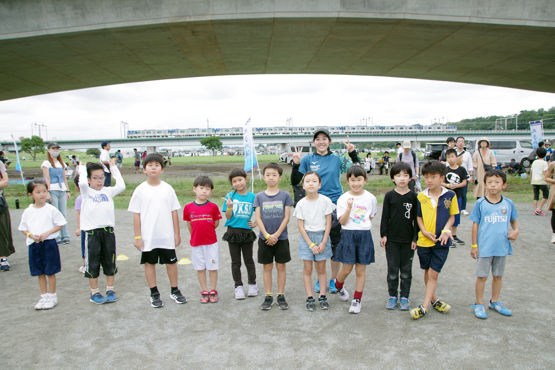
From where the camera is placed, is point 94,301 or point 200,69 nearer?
point 94,301

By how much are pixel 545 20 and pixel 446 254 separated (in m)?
11.8

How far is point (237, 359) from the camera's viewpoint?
2604 mm

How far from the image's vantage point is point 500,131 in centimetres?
6962

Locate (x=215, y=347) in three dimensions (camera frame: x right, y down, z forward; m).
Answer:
(-0.56, 1.48, 2.80)

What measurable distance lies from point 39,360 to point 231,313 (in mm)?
1732

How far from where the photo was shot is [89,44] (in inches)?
446

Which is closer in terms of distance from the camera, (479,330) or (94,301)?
(479,330)

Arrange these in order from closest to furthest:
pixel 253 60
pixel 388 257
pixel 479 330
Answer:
pixel 479 330 → pixel 388 257 → pixel 253 60

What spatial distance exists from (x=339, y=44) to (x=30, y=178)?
61.0 ft

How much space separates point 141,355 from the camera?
8.82 ft

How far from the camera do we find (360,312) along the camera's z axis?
344 cm

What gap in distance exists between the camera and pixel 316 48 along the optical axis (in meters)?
12.8

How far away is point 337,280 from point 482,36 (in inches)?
480

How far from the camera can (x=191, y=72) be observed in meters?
14.8

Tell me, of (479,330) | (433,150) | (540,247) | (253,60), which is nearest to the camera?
(479,330)

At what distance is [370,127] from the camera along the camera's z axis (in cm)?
7656

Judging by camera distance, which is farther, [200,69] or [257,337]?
[200,69]

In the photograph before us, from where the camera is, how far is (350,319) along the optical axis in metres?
3.30

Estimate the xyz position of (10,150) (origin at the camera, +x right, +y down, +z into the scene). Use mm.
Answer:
(-63332, -8201, 72688)

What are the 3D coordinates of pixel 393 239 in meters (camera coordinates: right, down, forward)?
(1.33, 0.62, 3.51)

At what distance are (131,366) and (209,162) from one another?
44.6 meters

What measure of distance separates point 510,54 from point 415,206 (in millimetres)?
14112
